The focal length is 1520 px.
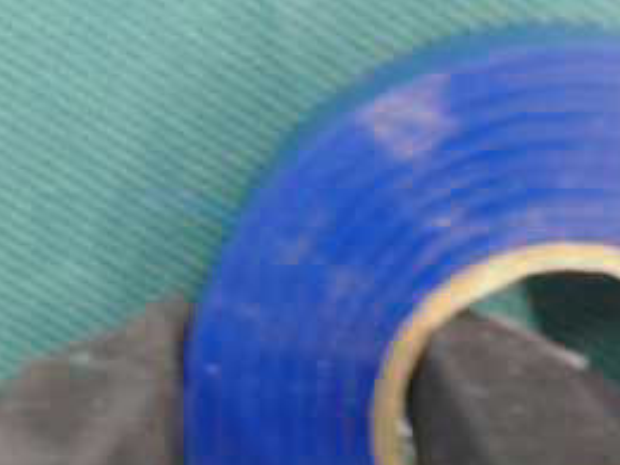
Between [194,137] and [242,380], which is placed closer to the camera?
[242,380]

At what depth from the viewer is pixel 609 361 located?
15.5 cm

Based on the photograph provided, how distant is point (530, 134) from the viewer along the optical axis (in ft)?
0.414

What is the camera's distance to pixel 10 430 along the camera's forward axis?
0.090 meters

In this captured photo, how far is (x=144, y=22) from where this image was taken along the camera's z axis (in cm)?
15.0

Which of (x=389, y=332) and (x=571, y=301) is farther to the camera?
(x=571, y=301)

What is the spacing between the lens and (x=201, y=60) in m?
0.151

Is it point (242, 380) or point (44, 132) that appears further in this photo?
point (44, 132)

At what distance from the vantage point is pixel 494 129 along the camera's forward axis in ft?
0.414

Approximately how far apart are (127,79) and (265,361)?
37mm

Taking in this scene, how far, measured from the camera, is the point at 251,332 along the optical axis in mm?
129

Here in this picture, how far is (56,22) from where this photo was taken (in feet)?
0.492

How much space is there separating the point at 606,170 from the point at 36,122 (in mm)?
58

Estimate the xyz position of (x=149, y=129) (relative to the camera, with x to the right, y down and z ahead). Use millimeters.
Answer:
(-16, -10, 153)

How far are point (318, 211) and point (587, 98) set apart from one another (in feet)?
0.079

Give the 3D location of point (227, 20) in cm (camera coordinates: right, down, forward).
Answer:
(-0.8, -2.1, 15.0)

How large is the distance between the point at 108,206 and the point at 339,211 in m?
0.036

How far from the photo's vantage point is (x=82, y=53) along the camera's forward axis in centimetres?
15.1

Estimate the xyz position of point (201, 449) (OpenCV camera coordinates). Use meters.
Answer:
(-0.009, 0.019, 0.132)

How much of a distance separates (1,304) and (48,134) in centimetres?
1.9

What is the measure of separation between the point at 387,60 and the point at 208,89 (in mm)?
18
